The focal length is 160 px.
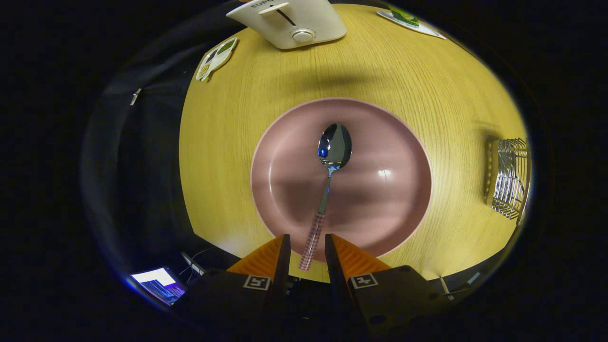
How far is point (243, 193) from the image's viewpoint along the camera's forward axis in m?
0.246

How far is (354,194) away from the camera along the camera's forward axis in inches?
6.71

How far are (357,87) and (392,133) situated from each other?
8.2 cm

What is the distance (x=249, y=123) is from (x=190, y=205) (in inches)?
13.46

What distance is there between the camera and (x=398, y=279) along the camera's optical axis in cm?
5.6

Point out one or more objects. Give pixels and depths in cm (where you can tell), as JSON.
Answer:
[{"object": "pink plate", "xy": [285, 199], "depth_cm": 20.2}, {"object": "wire cutlery holder", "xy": [509, 178]}, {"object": "spoon", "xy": [327, 185], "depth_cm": 17.5}]

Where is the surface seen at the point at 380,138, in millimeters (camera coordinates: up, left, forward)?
(47, -76, 148)

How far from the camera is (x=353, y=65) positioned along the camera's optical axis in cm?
15.1

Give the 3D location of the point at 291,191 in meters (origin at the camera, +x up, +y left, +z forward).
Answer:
(-0.020, 0.021, 0.198)

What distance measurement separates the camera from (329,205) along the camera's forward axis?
184mm

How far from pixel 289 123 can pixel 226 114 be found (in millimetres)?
164

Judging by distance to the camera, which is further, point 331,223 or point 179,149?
point 179,149

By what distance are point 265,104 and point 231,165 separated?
0.433ft

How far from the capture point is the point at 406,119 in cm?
14.0

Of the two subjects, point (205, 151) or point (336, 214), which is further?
point (205, 151)

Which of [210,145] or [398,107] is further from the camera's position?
[210,145]

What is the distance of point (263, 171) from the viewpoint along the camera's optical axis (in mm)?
194

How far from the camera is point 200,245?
70.1 centimetres
